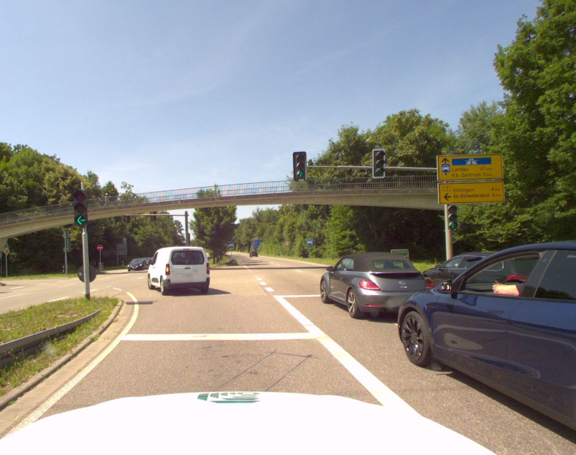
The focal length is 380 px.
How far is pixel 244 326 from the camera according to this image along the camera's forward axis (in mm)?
7722

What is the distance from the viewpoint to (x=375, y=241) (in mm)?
38789

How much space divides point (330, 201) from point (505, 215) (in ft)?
38.0

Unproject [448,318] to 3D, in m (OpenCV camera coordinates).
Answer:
(1.76, 1.02, 4.62)

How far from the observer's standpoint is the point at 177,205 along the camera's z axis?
34241 mm

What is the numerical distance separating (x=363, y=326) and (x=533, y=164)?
835 inches

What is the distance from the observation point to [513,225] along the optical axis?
2630 centimetres

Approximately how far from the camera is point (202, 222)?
43.4 metres

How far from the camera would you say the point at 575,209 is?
2058 cm

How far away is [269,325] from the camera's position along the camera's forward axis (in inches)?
306

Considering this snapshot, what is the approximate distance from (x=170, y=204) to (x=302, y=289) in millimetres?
22036

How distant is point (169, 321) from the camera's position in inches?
320

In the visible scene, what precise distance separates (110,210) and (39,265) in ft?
55.4

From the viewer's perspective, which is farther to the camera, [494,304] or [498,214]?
[498,214]

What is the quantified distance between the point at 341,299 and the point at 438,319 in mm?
4993

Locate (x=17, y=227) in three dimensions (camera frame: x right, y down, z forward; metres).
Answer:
(-29.27, -0.11, 36.81)

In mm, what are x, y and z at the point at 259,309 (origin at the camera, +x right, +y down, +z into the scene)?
(-831, 2182, 10135)

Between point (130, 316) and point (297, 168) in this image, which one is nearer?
point (130, 316)

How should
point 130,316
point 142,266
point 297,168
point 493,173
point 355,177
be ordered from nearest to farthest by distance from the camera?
point 130,316 → point 297,168 → point 493,173 → point 355,177 → point 142,266

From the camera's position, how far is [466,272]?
4.59 m

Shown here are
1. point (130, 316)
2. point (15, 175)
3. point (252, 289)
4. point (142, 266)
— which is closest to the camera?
point (130, 316)

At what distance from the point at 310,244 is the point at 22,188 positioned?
4150 centimetres

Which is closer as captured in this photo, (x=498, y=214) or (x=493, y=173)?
(x=493, y=173)
